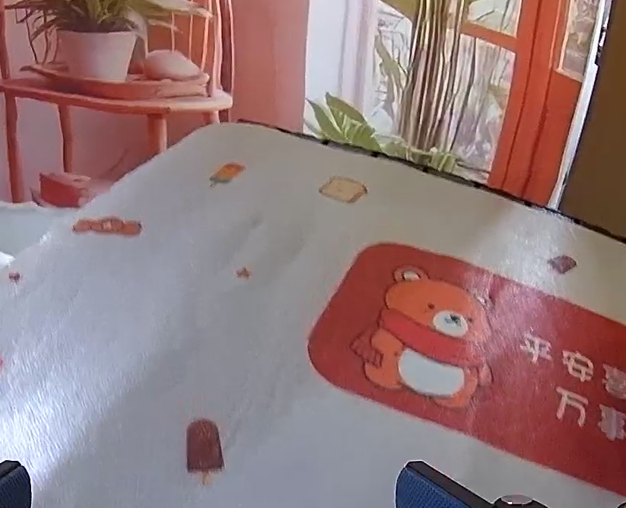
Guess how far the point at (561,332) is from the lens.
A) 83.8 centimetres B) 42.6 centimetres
B)

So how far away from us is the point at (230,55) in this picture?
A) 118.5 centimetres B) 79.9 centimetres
B)

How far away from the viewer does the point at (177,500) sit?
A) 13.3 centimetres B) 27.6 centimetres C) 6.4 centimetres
B)

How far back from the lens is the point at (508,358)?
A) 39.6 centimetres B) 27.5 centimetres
A)

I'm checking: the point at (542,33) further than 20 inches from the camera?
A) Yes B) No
A)

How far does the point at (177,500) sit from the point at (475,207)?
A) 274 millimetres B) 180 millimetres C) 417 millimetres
C)

